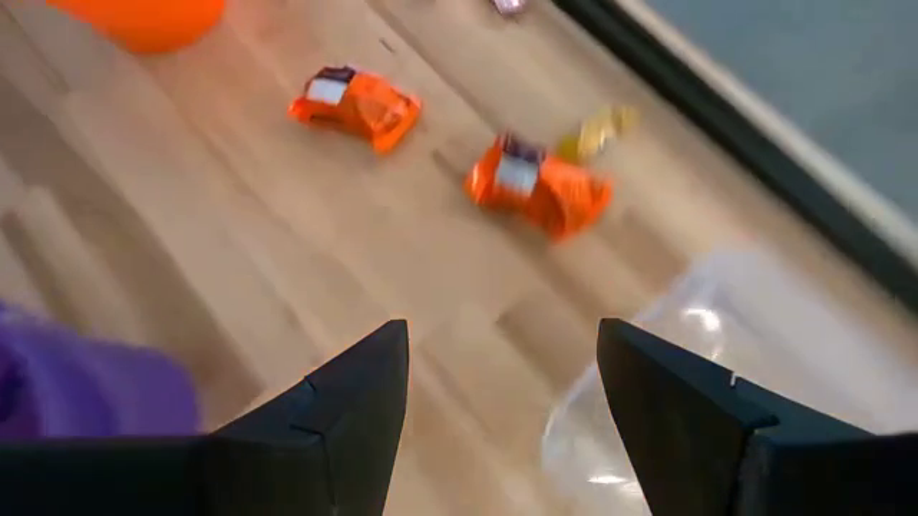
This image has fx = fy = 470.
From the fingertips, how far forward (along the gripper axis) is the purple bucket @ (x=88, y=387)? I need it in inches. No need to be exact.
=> Roughly 3 inches.
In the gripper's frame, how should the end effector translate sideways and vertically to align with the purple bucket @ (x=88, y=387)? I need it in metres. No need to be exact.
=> It's 0.18 metres to the left and 0.07 metres down in the gripper's frame.
